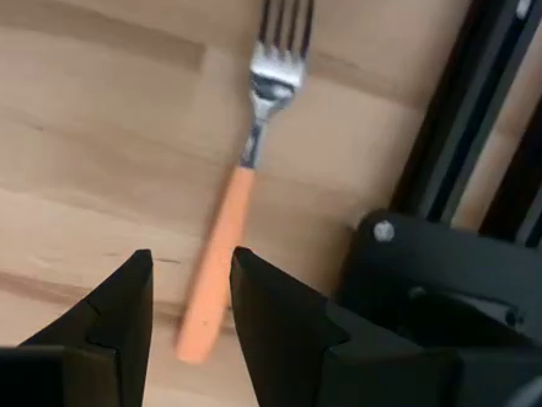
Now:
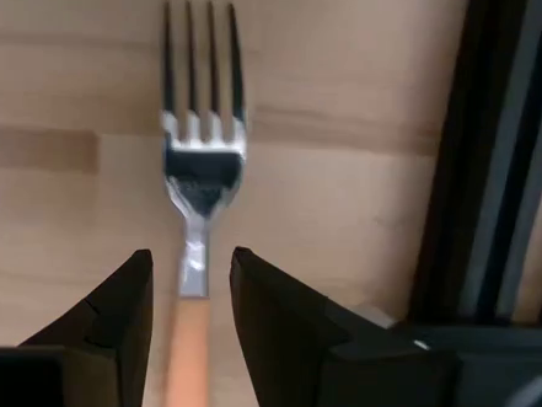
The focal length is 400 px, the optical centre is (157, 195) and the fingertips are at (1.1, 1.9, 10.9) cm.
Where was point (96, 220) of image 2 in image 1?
[190, 106]
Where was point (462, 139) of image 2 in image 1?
[443, 99]
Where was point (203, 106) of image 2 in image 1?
[282, 43]
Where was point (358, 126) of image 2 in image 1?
[377, 78]
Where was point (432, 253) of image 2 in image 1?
[408, 175]
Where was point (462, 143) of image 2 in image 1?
[443, 101]
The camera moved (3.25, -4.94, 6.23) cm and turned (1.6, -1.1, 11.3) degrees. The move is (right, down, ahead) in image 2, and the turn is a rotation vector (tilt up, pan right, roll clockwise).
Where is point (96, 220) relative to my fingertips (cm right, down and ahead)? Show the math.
Match in image 1: (190, 106)
Lens distortion: small
Corrected for the turn = (190, 106) rotated by (-1.6, 1.1, -11.3) degrees = (181, 112)
Disparity in y = 112 - 220 = -108 px
Pixels from centre = 112 - 195 = -83 px
Depth = (focal length * move down - pixels from centre * move ahead) / disparity = (400 * (-4.94) - (-83) * 6.23) / (-108) = (-1976 - (-517.09)) / (-108) = -1458.91 / (-108) = 13.5 cm
Right of the camera = (x - centre x) * depth / focal length = (96 - 157) * 13.5 / 400 = -2.1 cm
Down from the camera = (y - centre y) * depth / focal length = (220 - 195) * 13.5 / 400 = 0.8 cm
Offset = (right, down, depth) - fingertips = (-2.1, 0.8, 13.5) - (1.1, 1.9, 10.9) = (-3.2, -1.1, 2.6) cm
If I closed now, would that point be between the fingertips? no
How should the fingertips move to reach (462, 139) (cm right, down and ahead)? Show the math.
Match in image 1: (443, 99)
Lens distortion: small
Corrected for the turn = (443, 99) rotated by (-1.6, 1.1, -11.3) degrees = (429, 54)
Disparity in y = 54 - 139 = -85 px
Pixels from centre = 54 - 195 = -141 px
Depth = (focal length * move down - pixels from centre * move ahead) / disparity = (400 * (-4.94) - (-141) * 6.23) / (-85) = (-1976 - (-878.43)) / (-85) = -1097.57 / (-85) = 12.9 cm
Right of the camera ~ 10.0 cm
Down from the camera ~ -1.8 cm
Offset = (right, down, depth) - fingertips = (10.0, -1.8, 12.9) - (1.1, 1.9, 10.9) = (8.9, -3.7, 2.0) cm
If I closed now, would that point be between the fingertips? no
